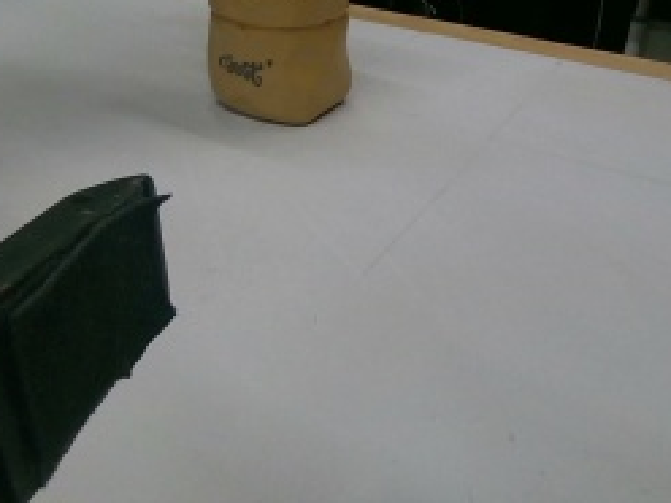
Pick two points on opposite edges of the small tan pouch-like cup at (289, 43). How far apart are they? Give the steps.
Actual span ≈ 7.6 cm
Endpoints: (209, 43), (344, 43)
Span in the image = 344 − 209 = 135 px
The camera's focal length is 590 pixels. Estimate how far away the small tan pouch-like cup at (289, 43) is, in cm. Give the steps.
Depth = focal length × actual span ÷ span in the image = 590 × 7.6 ÷ 135 = 33.2 cm
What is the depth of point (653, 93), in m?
0.390
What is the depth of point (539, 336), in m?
0.205
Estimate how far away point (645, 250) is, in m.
0.247
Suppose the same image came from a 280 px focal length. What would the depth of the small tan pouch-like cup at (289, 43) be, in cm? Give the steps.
Depth = focal length × actual span ÷ span in the image = 280 × 7.6 ÷ 135 = 15.8 cm
